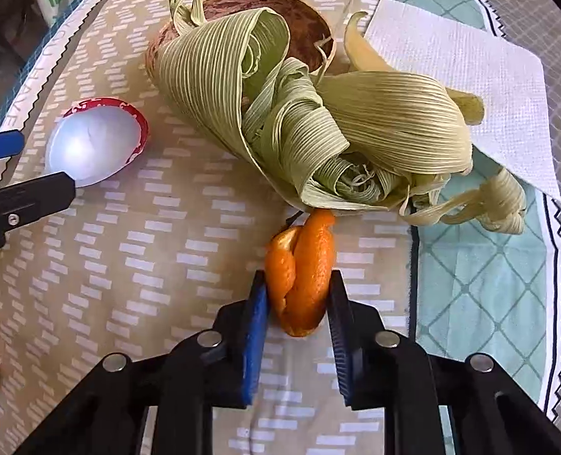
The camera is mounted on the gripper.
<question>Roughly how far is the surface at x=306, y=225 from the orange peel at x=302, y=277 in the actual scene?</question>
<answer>0.8in.</answer>
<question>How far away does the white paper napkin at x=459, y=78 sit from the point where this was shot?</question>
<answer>6.0in.</answer>
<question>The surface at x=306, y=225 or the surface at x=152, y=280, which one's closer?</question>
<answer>The surface at x=306, y=225.</answer>
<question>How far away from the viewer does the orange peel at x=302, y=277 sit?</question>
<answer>4.3in.</answer>
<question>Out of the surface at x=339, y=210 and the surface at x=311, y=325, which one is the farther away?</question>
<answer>The surface at x=339, y=210.</answer>
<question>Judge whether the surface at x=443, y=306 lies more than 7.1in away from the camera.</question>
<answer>No.</answer>
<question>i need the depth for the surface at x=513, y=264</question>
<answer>4.7in.</answer>
